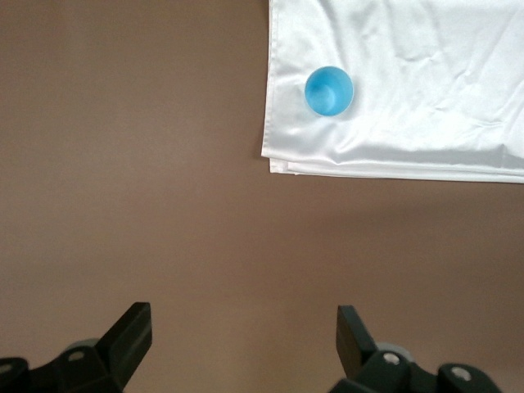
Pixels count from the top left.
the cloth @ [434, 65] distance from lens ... 0.557 m
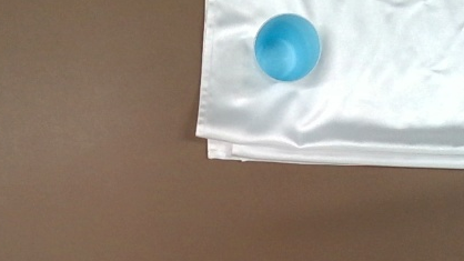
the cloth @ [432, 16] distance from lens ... 0.556 m
